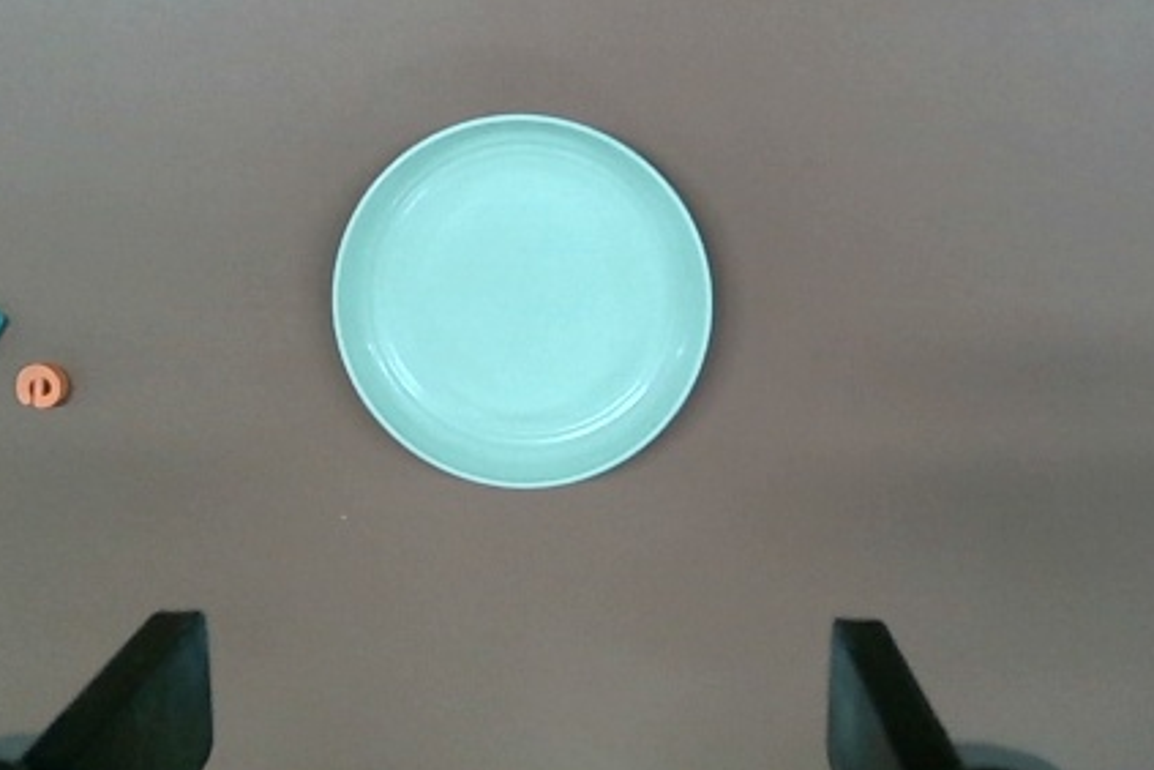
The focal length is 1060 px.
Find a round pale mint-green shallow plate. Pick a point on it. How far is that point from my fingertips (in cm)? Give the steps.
Where the fingertips would meet: at (529, 643), depth ≈ 16.4 cm
Round pale mint-green shallow plate: at (522, 288), depth ≈ 57.2 cm
Forward = object depth - fingertip depth = 57.2 - 16.4 = 40.8 cm
Right of the fingertips ≈ -3.1 cm
Down from the fingertips ≈ -4.4 cm
Total distance = √(forward² + right² + down²) = √(40.8² + (-3.1)² + (-4.4)²) = 41.2 cm
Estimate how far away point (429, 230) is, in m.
0.567
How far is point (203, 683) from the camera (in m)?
0.156
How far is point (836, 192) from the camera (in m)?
0.562
